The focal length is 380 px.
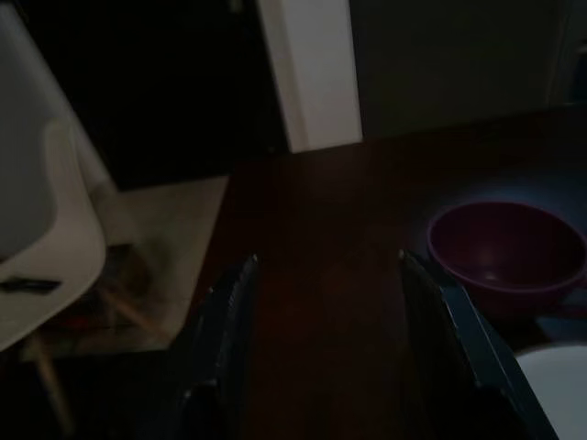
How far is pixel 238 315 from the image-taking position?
8.3 cm

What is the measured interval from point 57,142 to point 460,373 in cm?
105.4

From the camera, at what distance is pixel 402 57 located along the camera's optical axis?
842 millimetres

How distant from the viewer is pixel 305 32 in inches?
32.15

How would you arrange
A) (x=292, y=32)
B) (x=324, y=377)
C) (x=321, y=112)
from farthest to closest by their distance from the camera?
(x=321, y=112) > (x=292, y=32) > (x=324, y=377)

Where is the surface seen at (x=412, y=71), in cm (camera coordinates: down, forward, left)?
(-33.3, 85.8, -26.3)

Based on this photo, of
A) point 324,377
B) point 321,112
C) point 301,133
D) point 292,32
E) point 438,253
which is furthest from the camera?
point 301,133

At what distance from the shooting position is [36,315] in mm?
829

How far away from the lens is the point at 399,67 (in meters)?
0.85

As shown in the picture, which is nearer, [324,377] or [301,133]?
[324,377]

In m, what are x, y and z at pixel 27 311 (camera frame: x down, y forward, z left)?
(0.213, 0.853, 0.614)

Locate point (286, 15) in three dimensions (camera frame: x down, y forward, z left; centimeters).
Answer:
(-43.3, 80.2, 2.2)

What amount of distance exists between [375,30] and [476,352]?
2.869 ft

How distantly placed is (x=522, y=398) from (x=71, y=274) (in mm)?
1044

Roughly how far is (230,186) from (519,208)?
389 millimetres

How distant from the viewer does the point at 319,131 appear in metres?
0.94

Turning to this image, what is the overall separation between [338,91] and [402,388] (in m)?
0.75

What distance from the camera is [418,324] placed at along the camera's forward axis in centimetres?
9.2

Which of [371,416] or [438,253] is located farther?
[438,253]

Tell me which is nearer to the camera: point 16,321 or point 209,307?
point 209,307

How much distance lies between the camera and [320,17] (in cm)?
79.9

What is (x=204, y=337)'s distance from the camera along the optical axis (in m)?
0.07

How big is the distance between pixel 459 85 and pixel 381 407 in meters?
0.82
